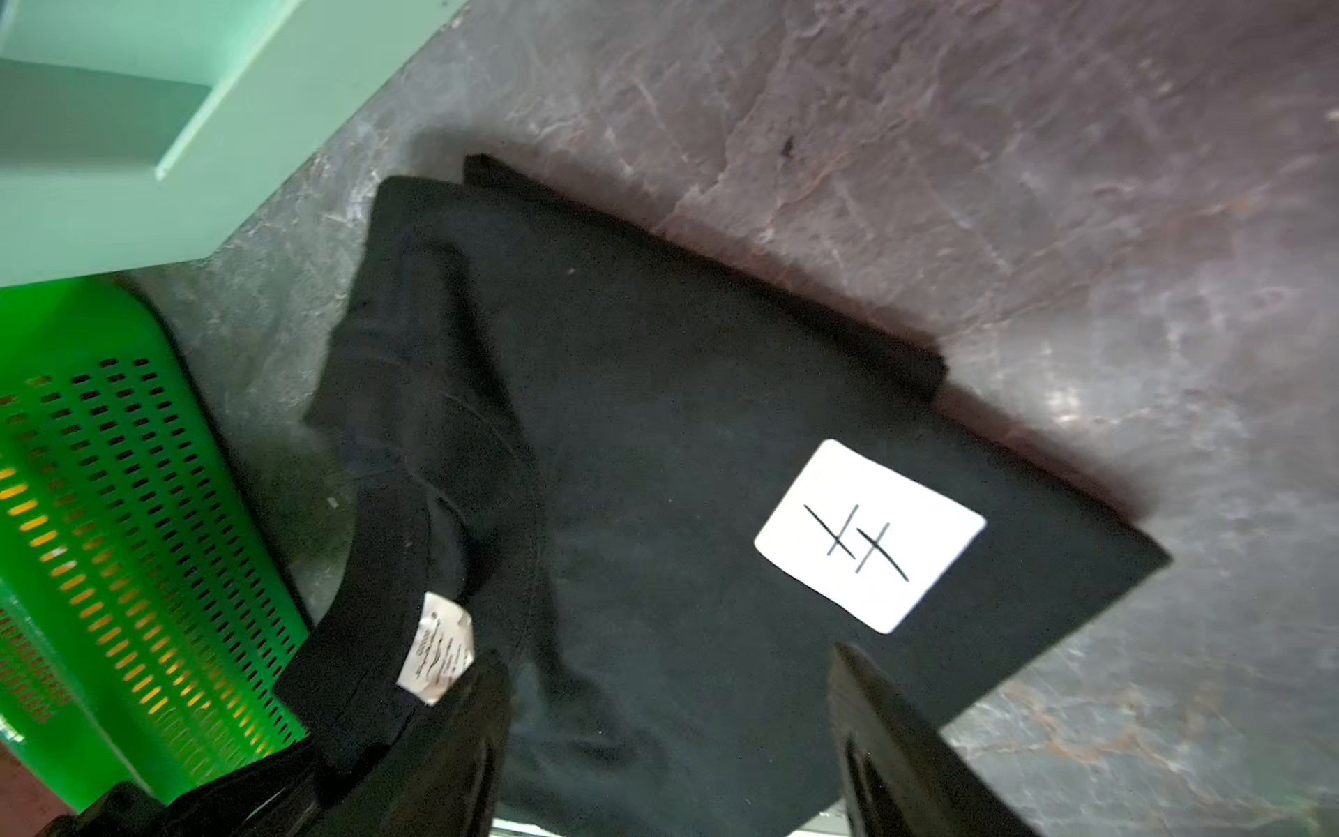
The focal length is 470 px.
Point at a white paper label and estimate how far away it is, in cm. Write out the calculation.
Location: (862, 533)
Endpoints: (792, 484), (937, 579)
Size in the image = √((937 − 792)² + (579 − 484)²) = 173 px
Actual size ≈ 5.1 cm
Distance = focal length × actual size / size in the image = 470 × 5.1 / 173 = 13.9 cm
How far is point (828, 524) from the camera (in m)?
0.14
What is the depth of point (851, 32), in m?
0.11
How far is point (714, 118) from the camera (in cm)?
13.0
